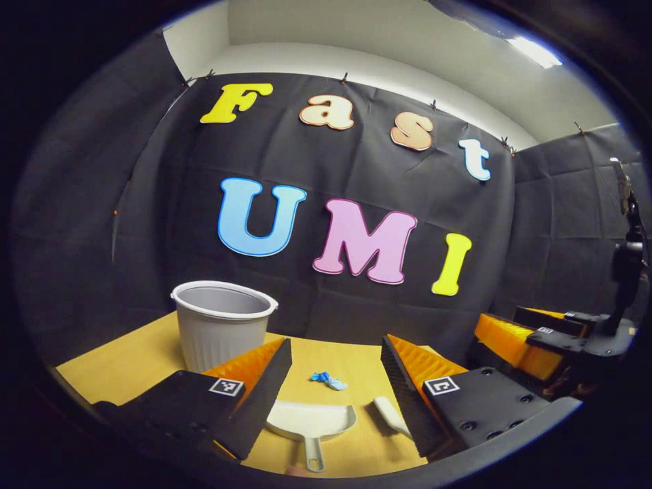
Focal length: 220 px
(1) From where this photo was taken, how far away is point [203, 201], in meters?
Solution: 0.722 meters.
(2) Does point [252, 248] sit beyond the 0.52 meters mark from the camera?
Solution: yes
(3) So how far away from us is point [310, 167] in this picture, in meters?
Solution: It's roughly 0.759 meters from the lens.
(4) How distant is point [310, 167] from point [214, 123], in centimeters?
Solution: Straight line: 51.8 centimeters.
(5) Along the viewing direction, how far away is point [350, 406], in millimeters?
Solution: Maybe 357 millimeters.
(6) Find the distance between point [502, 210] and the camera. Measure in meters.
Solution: 0.794 meters from the camera.
